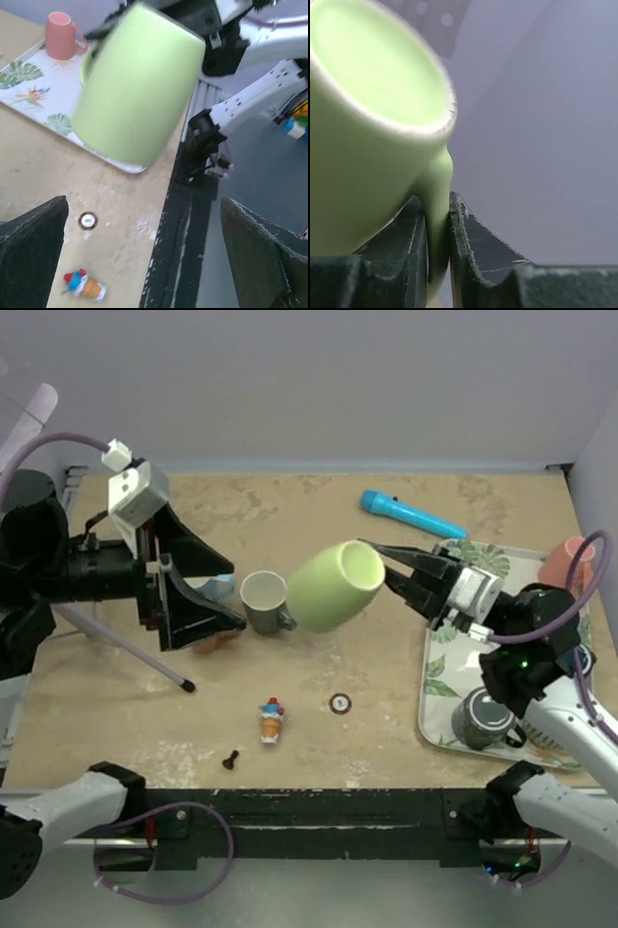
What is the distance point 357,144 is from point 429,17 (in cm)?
59.8

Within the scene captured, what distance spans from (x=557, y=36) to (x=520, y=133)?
0.243 meters

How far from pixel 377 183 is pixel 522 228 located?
2.266 ft

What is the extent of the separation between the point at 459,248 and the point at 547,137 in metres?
0.714

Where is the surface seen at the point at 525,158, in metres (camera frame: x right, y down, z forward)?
(0.136, 0.009, 0.800)

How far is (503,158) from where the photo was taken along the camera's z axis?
2.766 feet

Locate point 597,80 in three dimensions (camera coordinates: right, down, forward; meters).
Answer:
(0.272, -0.152, 0.734)

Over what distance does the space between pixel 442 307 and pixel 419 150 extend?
5.4cm

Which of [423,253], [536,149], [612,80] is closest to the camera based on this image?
[423,253]

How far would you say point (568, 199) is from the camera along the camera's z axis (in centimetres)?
70.4

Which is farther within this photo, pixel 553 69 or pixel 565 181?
pixel 553 69

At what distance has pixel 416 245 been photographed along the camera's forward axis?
0.293ft

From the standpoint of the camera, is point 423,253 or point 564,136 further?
point 564,136

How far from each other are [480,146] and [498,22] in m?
0.302

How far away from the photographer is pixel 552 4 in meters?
0.865

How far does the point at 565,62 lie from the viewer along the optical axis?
2.613ft

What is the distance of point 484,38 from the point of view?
32.76 inches

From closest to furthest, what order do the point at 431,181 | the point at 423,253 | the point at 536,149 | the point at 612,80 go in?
the point at 423,253
the point at 431,181
the point at 612,80
the point at 536,149

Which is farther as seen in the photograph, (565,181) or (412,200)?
(565,181)

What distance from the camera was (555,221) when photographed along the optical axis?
711mm

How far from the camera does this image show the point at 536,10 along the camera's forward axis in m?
0.857

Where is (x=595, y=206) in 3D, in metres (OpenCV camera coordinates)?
(0.243, 0.098, 0.667)

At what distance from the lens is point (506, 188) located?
81.4 centimetres
